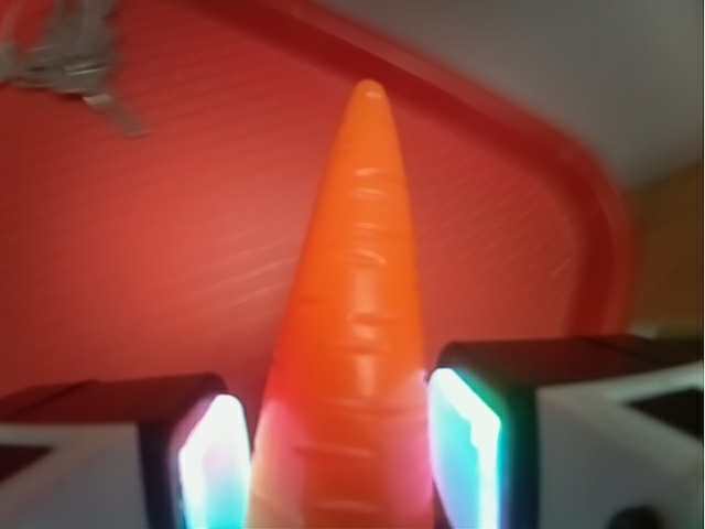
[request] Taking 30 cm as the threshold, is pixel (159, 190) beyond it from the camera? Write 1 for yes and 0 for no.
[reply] 0
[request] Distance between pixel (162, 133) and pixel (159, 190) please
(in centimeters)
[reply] approx. 2.4 cm
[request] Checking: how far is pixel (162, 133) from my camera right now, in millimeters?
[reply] approx. 145 mm
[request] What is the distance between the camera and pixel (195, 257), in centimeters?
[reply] approx. 14.1 cm
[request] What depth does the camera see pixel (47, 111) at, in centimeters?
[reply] approx. 13.8 cm
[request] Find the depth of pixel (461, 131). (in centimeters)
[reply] approx. 16.7 cm
